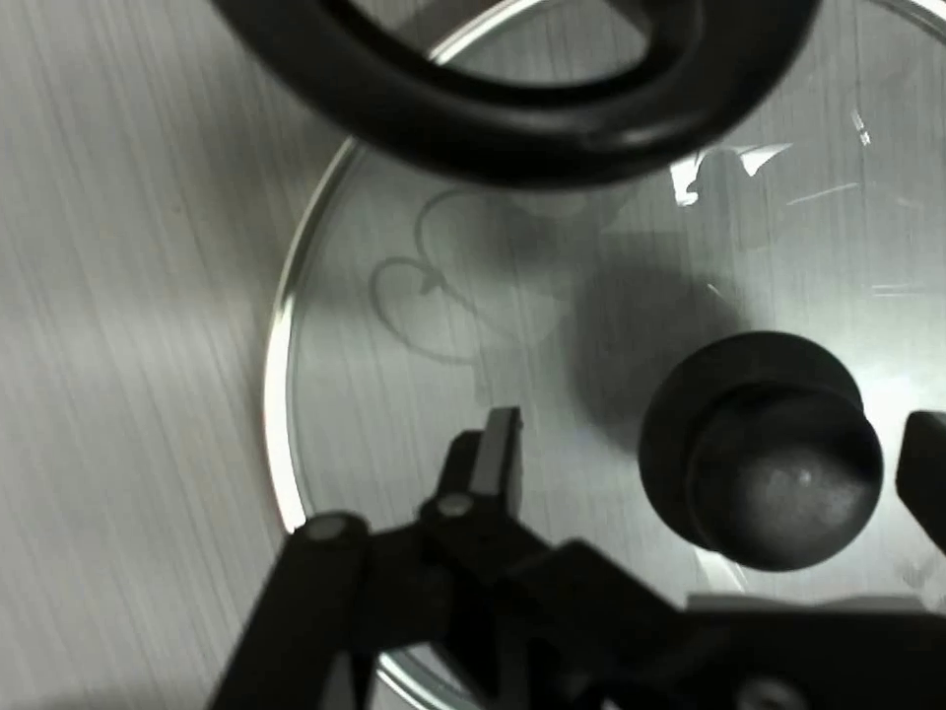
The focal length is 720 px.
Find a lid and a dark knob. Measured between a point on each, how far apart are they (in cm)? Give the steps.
Lid: at (890, 228), depth ≈ 20.8 cm
Dark knob: at (758, 447), depth ≈ 15.7 cm
Gap across the image ≈ 7.6 cm
Depth gap = 20.8 - 15.7 = 5.1 cm
Total distance = √(gap across the image² + depth gap²) = √(7.6² + 5.1²) = 9.2 cm
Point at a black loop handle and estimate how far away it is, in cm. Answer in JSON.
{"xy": [487, 131], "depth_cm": 8.0}
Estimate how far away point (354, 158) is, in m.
0.185
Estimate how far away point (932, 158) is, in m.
0.205
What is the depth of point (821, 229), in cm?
20.6
